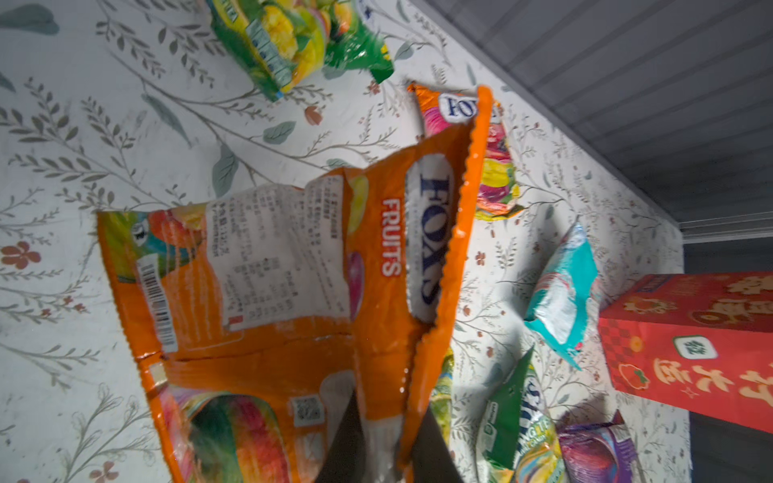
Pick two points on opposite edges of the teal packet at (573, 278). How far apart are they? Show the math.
Physical span ~ 13.7 cm
Opposite edges: (551, 347), (587, 238)
Apparent span = sqrt((587 - 551)**2 + (347 - 238)**2) = 115 px
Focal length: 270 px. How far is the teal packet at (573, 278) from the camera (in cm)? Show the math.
Distance = focal length * physical span / apparent span = 270 * 13.7 / 115 = 32.2 cm
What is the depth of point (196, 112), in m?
0.201
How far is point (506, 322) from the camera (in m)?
0.329
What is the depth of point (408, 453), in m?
0.060
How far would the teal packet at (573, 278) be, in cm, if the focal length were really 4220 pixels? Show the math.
Distance = focal length * physical span / apparent span = 4220 * 13.7 / 115 = 502.7 cm
